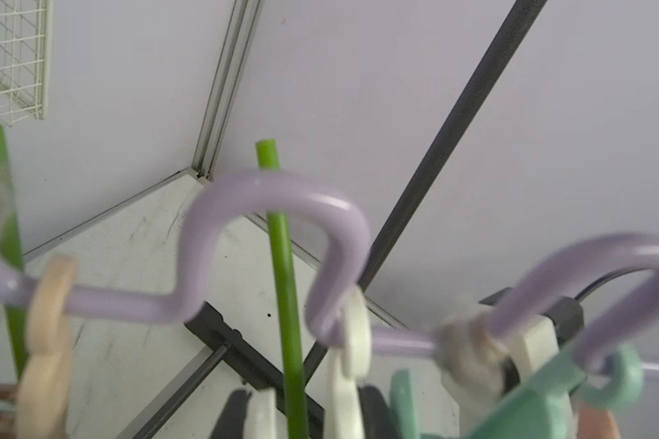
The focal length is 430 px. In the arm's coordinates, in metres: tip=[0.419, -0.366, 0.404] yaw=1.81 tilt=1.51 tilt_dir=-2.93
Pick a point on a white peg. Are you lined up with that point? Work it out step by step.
White peg: at (344, 376)
Going straight down, the gripper lands at: (308, 412)
Error right in the picture ≈ 0.002 m
Error up in the picture ≈ -0.001 m
Picture right, in the arm's axes = (cos(yaw), sin(yaw)) = (cos(1.81), sin(1.81)) = (-0.237, 0.972)
Picture up, in the arm's axes = (-sin(yaw), cos(yaw)) = (-0.972, -0.237)
Move = error right · picture right + error up · picture up = 0.002 · (-0.237, 0.972) + (-0.001) · (-0.972, -0.237) = (0.000, 0.002) m
Target = tip + move = (0.419, -0.366) + (0.000, 0.002) = (0.419, -0.364) m
Length of the move = √(0.000² + 0.002²) = 0.002 m
Lined up (within 0.02 m)? 0.002 < 0.02, so yes
